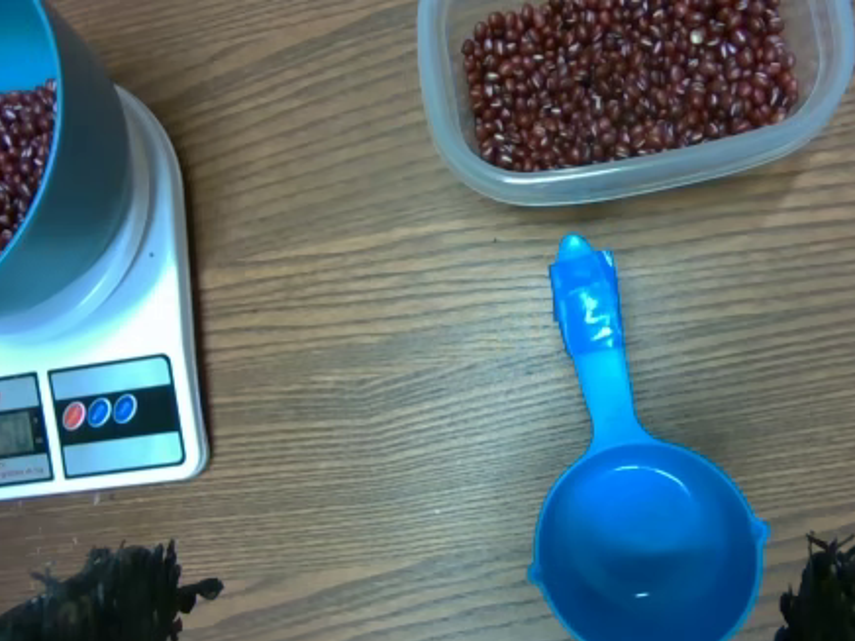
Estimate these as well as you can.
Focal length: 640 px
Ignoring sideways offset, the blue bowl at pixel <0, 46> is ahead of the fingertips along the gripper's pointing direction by 262 millimeters.
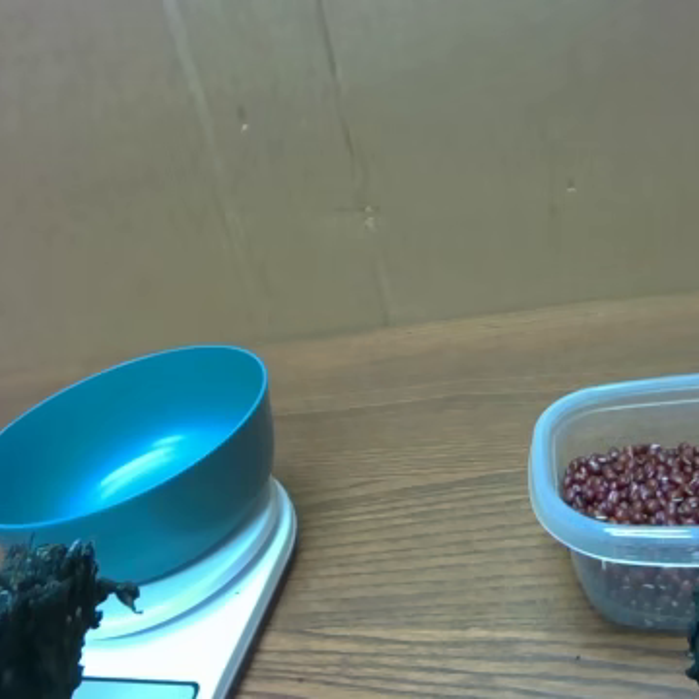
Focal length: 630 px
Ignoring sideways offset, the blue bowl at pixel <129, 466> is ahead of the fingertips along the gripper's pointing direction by 265 millimeters.
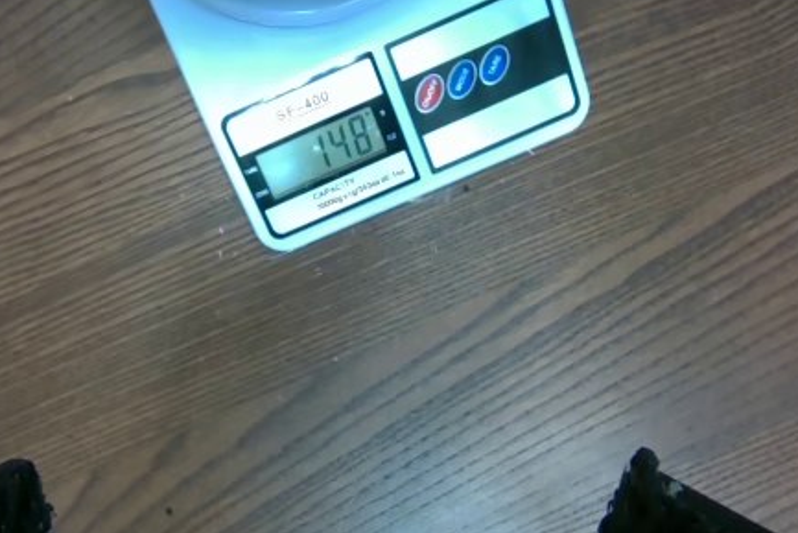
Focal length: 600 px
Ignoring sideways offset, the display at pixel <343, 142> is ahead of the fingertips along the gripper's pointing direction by 182 millimeters.
